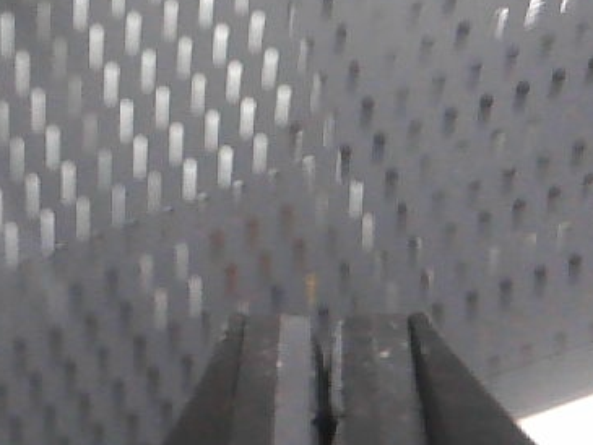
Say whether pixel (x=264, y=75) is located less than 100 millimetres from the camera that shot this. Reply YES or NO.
NO.
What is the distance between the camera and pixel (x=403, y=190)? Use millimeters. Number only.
348
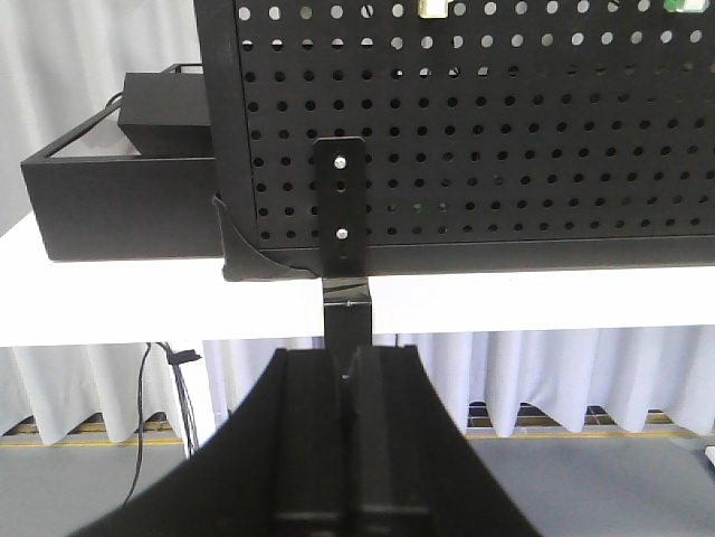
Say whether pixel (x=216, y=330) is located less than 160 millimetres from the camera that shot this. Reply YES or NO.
NO.
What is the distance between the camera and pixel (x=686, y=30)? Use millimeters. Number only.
298
